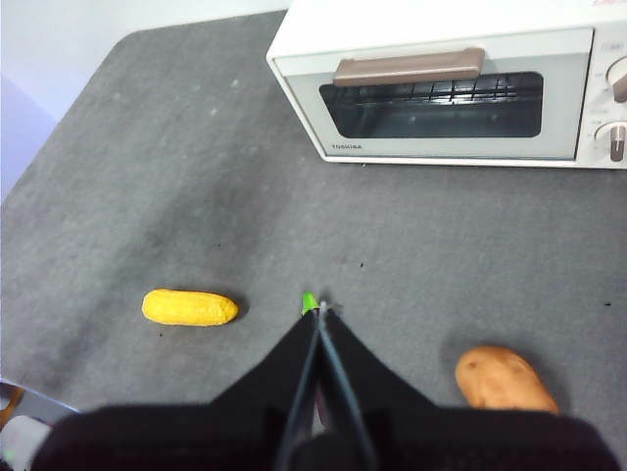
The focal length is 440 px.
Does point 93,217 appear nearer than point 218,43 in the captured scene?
Yes

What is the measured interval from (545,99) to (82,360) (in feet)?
2.08

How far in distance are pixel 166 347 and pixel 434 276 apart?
1.130 feet

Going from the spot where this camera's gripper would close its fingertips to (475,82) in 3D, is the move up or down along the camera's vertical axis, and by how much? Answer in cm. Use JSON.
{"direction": "up", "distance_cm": 16.8}

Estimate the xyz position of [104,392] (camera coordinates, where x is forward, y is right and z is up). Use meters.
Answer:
(0.562, -0.274, -0.199)

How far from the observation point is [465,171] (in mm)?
538

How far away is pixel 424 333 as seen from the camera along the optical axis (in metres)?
0.46

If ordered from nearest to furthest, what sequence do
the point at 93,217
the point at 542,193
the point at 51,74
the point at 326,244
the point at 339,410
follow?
1. the point at 339,410
2. the point at 542,193
3. the point at 326,244
4. the point at 93,217
5. the point at 51,74

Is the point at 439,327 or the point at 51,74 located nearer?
the point at 439,327

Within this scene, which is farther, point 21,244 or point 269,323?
point 21,244

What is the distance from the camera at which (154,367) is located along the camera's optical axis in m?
0.55

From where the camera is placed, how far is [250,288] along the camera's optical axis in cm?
56.3

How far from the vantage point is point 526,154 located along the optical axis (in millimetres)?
474

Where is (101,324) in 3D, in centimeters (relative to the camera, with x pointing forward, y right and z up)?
(62.0, -30.7, -12.6)

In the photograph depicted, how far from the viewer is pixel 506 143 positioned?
470 millimetres

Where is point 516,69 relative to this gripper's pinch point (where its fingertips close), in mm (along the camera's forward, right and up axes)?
(248, 168, 168)

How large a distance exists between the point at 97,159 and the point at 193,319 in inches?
18.11

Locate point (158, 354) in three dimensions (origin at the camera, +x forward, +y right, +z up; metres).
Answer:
(0.562, -0.207, -0.153)

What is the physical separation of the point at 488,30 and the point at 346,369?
35.2 centimetres

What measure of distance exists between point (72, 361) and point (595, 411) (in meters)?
0.62

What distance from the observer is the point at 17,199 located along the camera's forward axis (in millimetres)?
852

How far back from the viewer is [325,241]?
55.8cm

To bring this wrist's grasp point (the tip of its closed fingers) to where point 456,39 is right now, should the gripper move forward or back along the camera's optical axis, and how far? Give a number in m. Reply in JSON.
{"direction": "forward", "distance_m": 0.236}

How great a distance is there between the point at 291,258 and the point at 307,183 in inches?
4.63

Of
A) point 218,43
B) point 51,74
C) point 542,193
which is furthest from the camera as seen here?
point 51,74

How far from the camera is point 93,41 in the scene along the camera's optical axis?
1121 millimetres

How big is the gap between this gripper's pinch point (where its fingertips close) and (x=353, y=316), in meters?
0.37
